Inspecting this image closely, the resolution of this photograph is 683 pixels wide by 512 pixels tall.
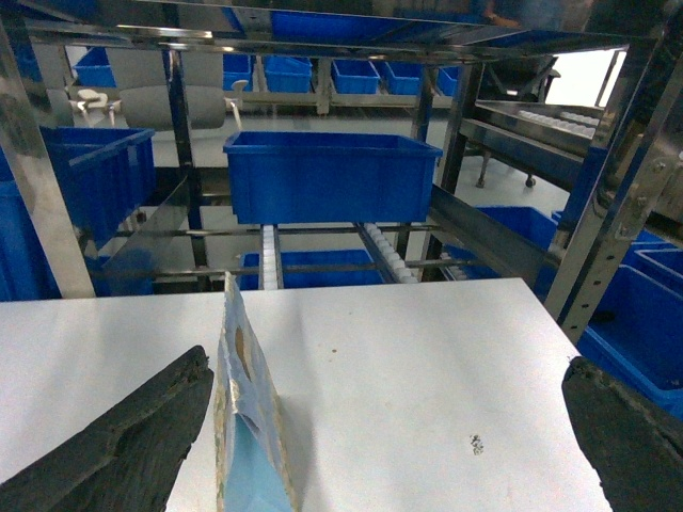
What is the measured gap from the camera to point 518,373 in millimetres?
458

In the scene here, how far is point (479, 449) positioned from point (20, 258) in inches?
22.97

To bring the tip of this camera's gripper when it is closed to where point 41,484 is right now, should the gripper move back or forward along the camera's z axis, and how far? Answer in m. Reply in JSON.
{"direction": "back", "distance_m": 0.041}

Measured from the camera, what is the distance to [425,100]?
1.183 m

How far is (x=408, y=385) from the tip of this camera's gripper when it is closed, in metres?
0.350

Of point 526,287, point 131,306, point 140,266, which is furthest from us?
point 140,266

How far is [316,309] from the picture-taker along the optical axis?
1.697 ft

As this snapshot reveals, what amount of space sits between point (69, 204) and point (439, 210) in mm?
841

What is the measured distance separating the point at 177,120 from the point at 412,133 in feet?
2.086

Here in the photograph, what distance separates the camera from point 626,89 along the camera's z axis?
1.613 ft

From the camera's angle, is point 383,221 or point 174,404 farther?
point 383,221

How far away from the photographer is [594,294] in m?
0.703

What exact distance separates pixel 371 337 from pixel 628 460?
409 millimetres

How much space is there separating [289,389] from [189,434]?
13.30 inches

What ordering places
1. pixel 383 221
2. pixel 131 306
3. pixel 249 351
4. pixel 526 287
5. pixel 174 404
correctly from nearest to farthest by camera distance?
pixel 174 404
pixel 249 351
pixel 131 306
pixel 526 287
pixel 383 221

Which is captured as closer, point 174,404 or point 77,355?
point 174,404

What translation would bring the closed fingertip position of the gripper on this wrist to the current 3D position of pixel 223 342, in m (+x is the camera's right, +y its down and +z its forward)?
(-0.083, 0.023, 0.152)

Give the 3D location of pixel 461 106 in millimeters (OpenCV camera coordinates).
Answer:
(301, -428, 1140)

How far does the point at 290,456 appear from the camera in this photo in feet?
1.184

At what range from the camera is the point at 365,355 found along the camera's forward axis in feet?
1.520

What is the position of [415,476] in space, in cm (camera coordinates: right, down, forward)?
(5.5, 17.5, 35.3)

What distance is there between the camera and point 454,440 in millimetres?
384

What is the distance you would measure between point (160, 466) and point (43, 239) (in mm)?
487

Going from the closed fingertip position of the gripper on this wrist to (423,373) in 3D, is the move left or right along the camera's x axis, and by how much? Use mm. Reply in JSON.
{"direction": "right", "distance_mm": 68}

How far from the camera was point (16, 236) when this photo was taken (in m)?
0.528

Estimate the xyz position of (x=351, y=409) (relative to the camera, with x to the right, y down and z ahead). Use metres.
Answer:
(0.002, 0.136, 0.404)

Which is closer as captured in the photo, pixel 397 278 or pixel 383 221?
pixel 397 278
